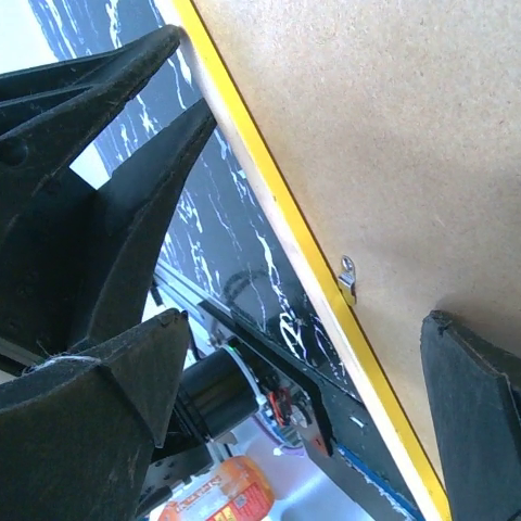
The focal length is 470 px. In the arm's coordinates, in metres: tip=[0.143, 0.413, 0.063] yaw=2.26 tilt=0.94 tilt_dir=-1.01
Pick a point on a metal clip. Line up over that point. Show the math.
Metal clip: pixel (348, 276)
Going straight down, the gripper lands at: (383, 273)
Error right in the picture ≈ -0.017 m
Error up in the picture ≈ -0.014 m
Picture right, in the arm's axes = (cos(yaw), sin(yaw)) = (cos(2.26), sin(2.26)) = (-0.636, 0.772)
Picture up, in the arm's axes = (-sin(yaw), cos(yaw)) = (-0.772, -0.636)
Move = error right × picture right + error up × picture up = -0.017 × (-0.636, 0.772) + (-0.014) × (-0.772, -0.636) = (0.022, -0.004) m
Target = tip + move = (0.143, 0.413) + (0.022, -0.004) = (0.165, 0.409) m
Length of the move = √(0.022² + (-0.004)²) = 0.022 m
Lined up before moving (within 0.02 m)? 0.022 ≥ 0.02, so no
